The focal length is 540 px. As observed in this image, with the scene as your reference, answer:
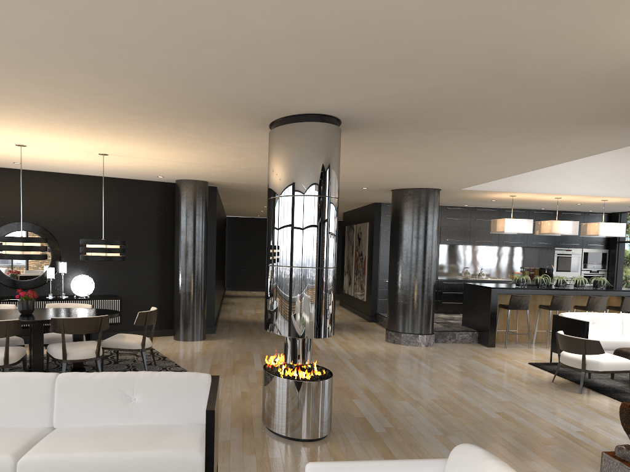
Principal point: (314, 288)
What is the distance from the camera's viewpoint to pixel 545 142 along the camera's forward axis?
5262 millimetres

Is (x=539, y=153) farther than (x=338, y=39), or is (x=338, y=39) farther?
(x=539, y=153)

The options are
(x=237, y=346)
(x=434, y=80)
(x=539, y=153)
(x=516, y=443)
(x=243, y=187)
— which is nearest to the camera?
(x=434, y=80)

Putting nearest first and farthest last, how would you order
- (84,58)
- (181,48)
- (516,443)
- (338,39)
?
(338,39) → (181,48) → (84,58) → (516,443)

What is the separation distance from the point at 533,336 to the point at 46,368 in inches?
326

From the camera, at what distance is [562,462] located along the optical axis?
4.34m

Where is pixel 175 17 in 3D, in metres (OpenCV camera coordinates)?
(-0.68, -1.31, 2.62)

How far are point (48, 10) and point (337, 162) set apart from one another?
247 centimetres

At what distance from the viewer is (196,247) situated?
30.1 ft

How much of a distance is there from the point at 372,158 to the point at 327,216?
2.23 meters

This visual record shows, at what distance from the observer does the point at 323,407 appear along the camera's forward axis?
4634mm

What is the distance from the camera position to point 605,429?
205 inches

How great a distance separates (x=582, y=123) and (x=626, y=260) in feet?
32.0

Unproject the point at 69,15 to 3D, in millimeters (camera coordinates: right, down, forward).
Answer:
(-1191, -1324, 2637)

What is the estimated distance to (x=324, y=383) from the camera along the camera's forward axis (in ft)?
15.1

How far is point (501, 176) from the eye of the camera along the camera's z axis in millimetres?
7573

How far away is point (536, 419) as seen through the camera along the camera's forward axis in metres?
5.46

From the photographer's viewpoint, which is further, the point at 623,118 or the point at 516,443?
the point at 516,443

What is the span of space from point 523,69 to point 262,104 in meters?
1.91

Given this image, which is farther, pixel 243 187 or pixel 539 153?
pixel 243 187

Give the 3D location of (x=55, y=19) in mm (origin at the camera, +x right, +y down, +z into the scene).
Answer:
(-1286, -1330, 2687)

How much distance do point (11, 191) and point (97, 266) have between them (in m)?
1.68

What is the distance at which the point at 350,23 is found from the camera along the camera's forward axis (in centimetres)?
263
